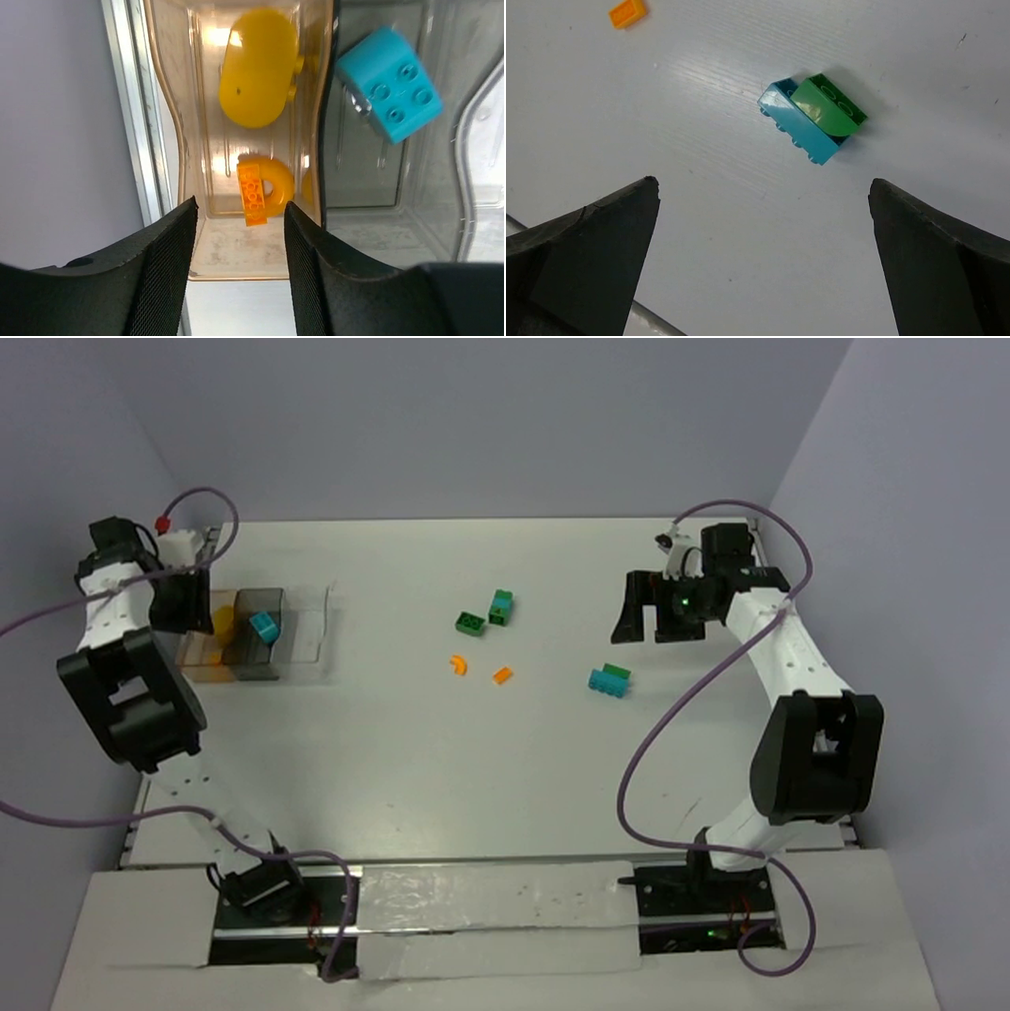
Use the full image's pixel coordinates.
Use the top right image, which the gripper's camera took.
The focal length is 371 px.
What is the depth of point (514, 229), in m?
0.489
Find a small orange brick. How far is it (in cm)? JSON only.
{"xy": [627, 12], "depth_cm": 31.1}
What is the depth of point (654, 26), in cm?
31.5
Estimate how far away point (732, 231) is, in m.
0.339
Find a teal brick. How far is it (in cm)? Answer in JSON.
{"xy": [797, 120], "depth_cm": 25.0}
